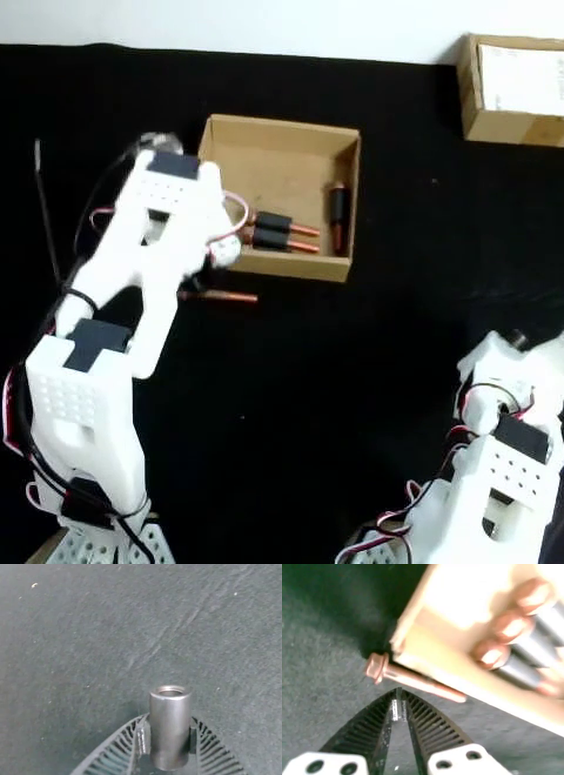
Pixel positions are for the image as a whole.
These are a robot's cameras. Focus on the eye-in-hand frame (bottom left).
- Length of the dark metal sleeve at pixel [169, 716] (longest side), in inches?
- 1.6 inches
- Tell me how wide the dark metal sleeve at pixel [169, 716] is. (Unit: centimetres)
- 1.8 centimetres
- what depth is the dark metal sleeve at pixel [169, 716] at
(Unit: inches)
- 4.6 inches
